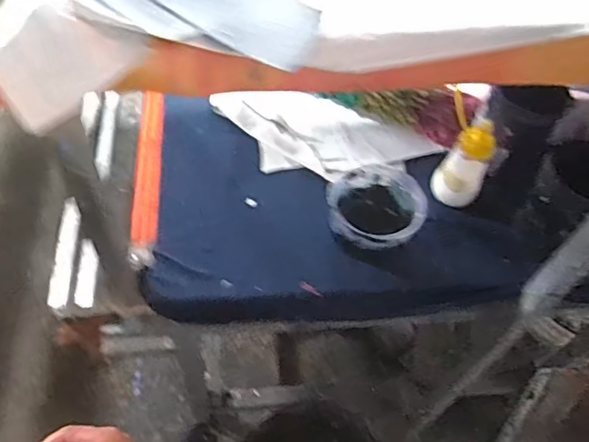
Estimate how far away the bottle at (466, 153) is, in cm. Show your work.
Opposite edges: (492, 123), (439, 201)
True span ≈ 14.4 cm
Apparent span = √((492 - 439)² + (201 - 123)²) = 94 px
Focal length ≈ 550 px
Distance = focal length × true span / apparent span = 550 × 14.4 / 94 = 84.3 cm
